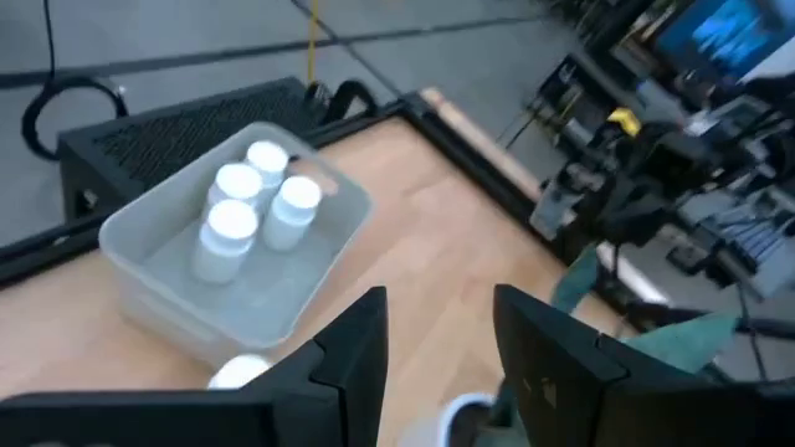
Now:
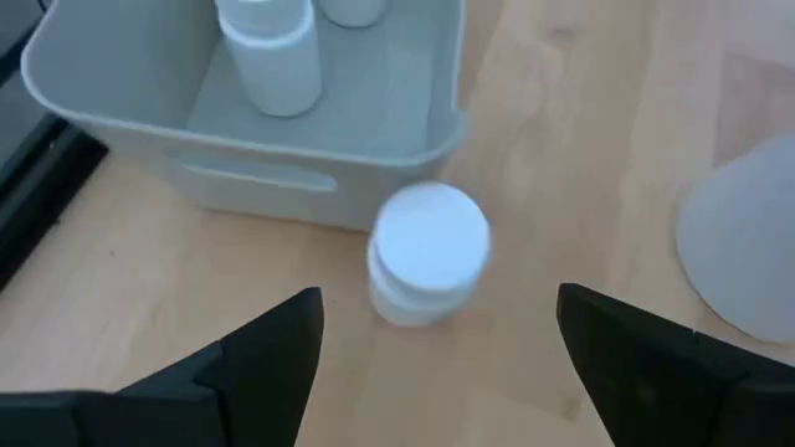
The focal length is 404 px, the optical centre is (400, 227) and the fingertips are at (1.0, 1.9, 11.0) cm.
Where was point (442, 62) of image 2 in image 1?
[308, 293]
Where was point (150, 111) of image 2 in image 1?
[133, 252]
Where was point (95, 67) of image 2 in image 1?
[129, 229]
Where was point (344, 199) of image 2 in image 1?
[212, 348]
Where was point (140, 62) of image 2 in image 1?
[146, 229]
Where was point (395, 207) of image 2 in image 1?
[234, 363]
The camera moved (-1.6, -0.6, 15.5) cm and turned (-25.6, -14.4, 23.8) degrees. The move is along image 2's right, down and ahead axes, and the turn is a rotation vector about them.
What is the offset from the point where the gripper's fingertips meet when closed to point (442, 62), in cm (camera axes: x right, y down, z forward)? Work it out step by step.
In image 1: (308, 293)
Lens distortion: small
With the camera's turn undone = (308, 293) rotated by (25.6, 14.4, -23.8) degrees = (406, 124)
Shift in y = 124 − 62 = 62 px
Pixels from centre = 124 − 227 = -103 px
Depth = (focal length × move down − pixels from centre × move ahead) ÷ shift = (404 × (-0.6) − (-103) × 15.5) ÷ 62 = (-242.4 − (-1596.5)) ÷ 62 = 1354.1 ÷ 62 = 21.8 cm
Right of the camera = (x − centre x) × depth ÷ focal length = (442 − 400) × 21.8 ÷ 404 = 2.3 cm
Down from the camera = (y − centre y) × depth ÷ focal length = (62 − 227) × 21.8 ÷ 404 = -8.9 cm
From the fingertips = (right, down, depth) − fingertips = (2.3, -8.9, 21.8) − (1.0, 1.9, 11.0) = (1.3, -10.8, 10.8) cm
Between the fingers? no
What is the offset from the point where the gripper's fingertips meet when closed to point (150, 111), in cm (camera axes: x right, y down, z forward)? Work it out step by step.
In image 1: (133, 252)
Lens distortion: small
With the camera's turn undone = (133, 252) rotated by (25.6, 14.4, -23.8) degrees = (249, 156)
Shift in x = 249 − 150 = 99 px
Pixels from centre = 249 − 400 = -151 px
Depth = (focal length × move right − pixels from centre × move ahead) ÷ shift = (404 × (-1.6) − (-151) × 15.5) ÷ 99 = (-646.4 − (-2340.5)) ÷ 99 = 1694.1 ÷ 99 = 17.1 cm
Right of the camera = (x − centre x) × depth ÷ focal length = (150 − 400) × 17.1 ÷ 404 = -10.6 cm
Down from the camera = (y − centre y) × depth ÷ focal length = (111 − 227) × 17.1 ÷ 404 = -4.9 cm
From the fingertips = (right, down, depth) − fingertips = (-10.6, -4.9, 17.1) − (1.0, 1.9, 11.0) = (-11.6, -6.8, 6.1) cm
Between the fingers? no
